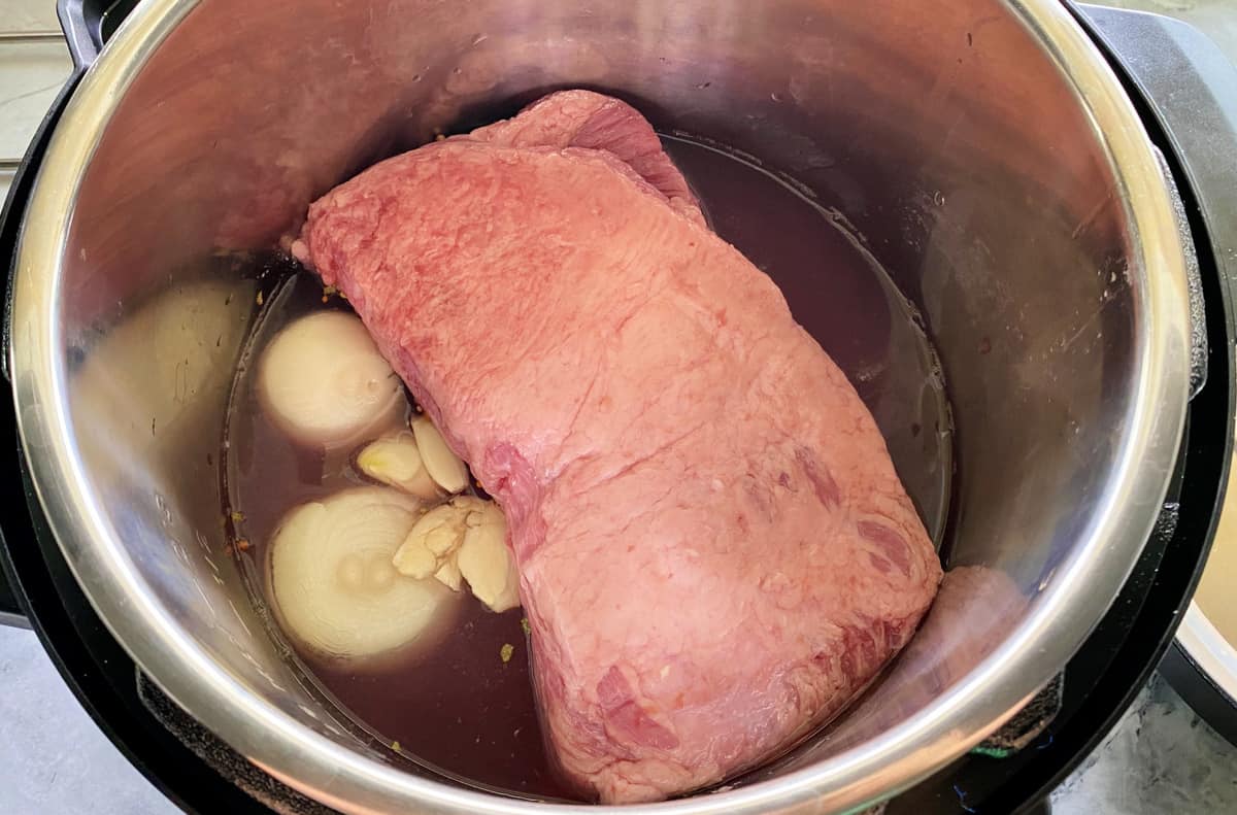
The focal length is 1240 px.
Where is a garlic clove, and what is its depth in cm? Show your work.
Location: (489, 561)
Opposite edges: (478, 510), (499, 610)
Apparent size = sqrt((499 - 478)^2 + (610 - 510)^2) = 102 px
Real size: about 3.0 cm
Depth = focal length * real size / apparent size = 1240 * 3.0 / 102 = 36.5 cm
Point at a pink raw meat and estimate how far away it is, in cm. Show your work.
Location: (635, 443)
Opposite edges: (457, 141), (808, 729)
Apparent size = sqrt((808 - 457)^2 + (729 - 141)^2) = 685 px
Real size: about 18.8 cm
Depth = focal length * real size / apparent size = 1240 * 18.8 / 685 = 34.0 cm
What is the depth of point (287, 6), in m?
0.348
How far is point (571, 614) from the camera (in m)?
0.319
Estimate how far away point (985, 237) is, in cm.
37.4
